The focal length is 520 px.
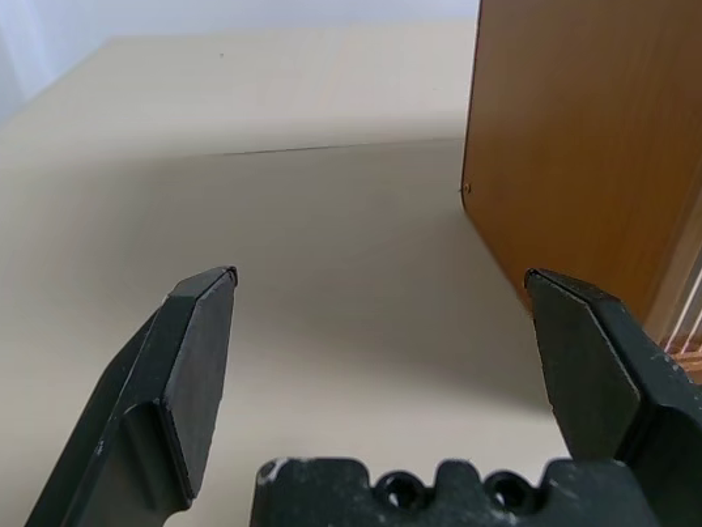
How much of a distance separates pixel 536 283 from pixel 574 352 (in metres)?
0.022

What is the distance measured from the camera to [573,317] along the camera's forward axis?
0.090 m

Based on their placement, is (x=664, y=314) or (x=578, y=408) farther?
(x=664, y=314)

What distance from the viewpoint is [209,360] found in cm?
8.8

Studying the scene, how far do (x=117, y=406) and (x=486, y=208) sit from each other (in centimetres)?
22.9

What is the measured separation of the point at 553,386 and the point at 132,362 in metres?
0.074

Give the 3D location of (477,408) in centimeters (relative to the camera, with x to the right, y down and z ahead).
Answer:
(4.1, 4.7, 16.8)

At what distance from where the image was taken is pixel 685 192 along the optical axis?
133 millimetres

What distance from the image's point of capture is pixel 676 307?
0.156m

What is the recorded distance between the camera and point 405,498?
6.4 centimetres

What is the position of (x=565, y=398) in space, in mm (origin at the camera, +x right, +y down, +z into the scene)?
(38, 24, 91)

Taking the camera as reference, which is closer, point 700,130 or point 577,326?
point 577,326

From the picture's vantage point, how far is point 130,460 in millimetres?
66

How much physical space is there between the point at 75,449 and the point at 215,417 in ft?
0.100

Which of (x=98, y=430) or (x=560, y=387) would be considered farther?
(x=560, y=387)

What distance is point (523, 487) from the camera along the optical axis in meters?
0.062

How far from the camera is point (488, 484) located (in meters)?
0.063

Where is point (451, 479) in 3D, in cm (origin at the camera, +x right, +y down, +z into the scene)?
(1.2, 2.6, 6.3)

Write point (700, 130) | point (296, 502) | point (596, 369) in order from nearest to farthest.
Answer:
point (296, 502) < point (596, 369) < point (700, 130)

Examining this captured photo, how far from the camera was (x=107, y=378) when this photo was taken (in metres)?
0.069

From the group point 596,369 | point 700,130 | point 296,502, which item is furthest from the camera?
point 700,130

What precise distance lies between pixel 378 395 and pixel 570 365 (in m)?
0.095
